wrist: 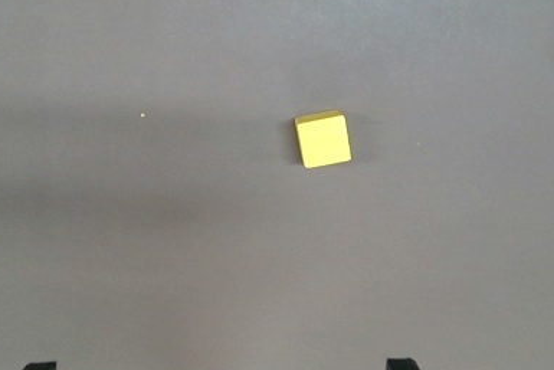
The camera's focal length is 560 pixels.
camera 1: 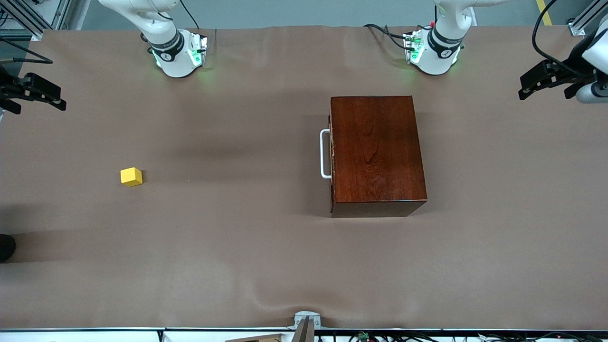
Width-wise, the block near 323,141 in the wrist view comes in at 52 mm.
